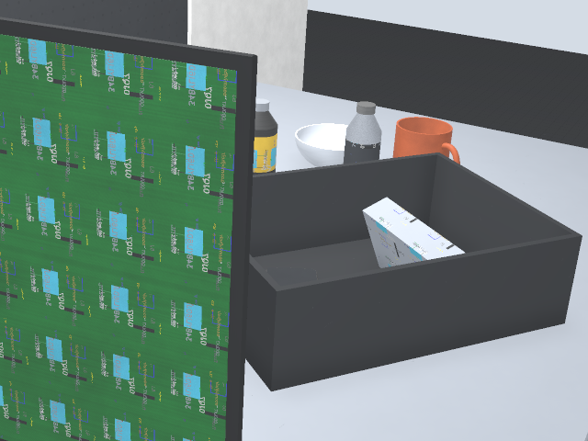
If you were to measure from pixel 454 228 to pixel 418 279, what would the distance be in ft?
1.073

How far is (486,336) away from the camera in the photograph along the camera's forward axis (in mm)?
1091

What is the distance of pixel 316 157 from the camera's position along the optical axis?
154.3 cm

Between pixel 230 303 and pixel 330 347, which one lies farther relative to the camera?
pixel 330 347

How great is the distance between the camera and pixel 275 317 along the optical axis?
939 millimetres

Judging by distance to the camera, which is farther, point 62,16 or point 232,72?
point 62,16

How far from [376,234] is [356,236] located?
12.4 centimetres

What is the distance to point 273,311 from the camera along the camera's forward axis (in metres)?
0.942

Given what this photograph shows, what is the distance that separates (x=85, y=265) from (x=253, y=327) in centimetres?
40.1

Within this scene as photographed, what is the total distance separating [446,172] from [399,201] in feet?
0.257

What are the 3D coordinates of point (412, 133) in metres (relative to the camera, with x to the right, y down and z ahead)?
(0.186, -0.136, 1.451)

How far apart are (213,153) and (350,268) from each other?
27.89 inches

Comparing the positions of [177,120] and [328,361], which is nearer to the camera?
[177,120]

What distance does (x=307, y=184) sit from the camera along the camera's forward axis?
1.249m

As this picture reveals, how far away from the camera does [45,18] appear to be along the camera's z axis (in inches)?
66.75

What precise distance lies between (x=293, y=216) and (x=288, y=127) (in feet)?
1.818

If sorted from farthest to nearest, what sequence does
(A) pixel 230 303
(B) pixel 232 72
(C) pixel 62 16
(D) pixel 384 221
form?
1. (C) pixel 62 16
2. (D) pixel 384 221
3. (A) pixel 230 303
4. (B) pixel 232 72

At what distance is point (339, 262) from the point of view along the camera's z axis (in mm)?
1258

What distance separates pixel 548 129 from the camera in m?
4.027

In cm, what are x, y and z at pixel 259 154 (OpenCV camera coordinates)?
(-5.6, -10.6, 150.2)

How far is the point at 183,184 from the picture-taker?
568mm

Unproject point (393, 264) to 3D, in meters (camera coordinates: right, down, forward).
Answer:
(0.128, 0.056, 1.193)

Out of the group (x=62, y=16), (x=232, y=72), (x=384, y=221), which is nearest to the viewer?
(x=232, y=72)
